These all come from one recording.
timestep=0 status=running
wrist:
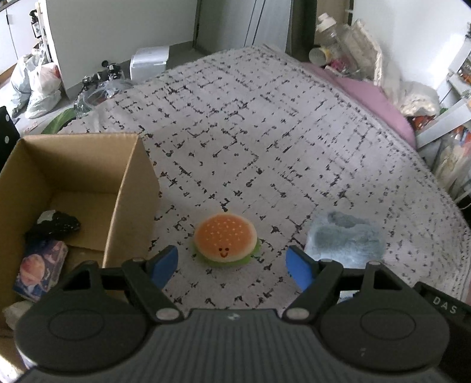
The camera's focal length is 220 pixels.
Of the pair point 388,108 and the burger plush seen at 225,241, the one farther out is point 388,108.
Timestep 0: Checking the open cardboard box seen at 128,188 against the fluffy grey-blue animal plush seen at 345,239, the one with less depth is the open cardboard box.
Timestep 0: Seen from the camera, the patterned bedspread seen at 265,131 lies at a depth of 313 millimeters.
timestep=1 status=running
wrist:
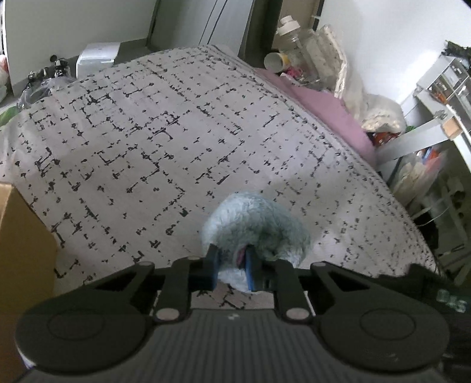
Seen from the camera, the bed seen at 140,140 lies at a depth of 232 millimeters.
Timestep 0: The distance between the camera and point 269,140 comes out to 306 millimeters.
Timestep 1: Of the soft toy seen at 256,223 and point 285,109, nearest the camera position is the soft toy seen at 256,223.
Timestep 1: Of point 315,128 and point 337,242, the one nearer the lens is point 337,242.
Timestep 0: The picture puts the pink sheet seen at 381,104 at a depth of 436 millimeters.
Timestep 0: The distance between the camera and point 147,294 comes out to 67 millimeters.
